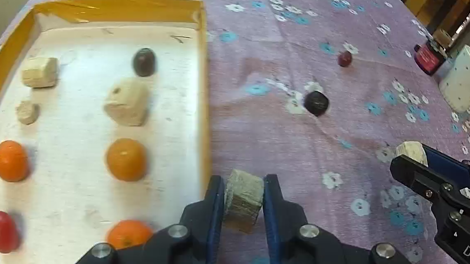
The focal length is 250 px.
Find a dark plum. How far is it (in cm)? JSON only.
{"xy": [143, 61], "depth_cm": 22.6}
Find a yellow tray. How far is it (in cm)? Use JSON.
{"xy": [114, 5], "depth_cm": 25.2}
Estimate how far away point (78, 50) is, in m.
0.24
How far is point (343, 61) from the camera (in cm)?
31.4
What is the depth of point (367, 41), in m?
0.39
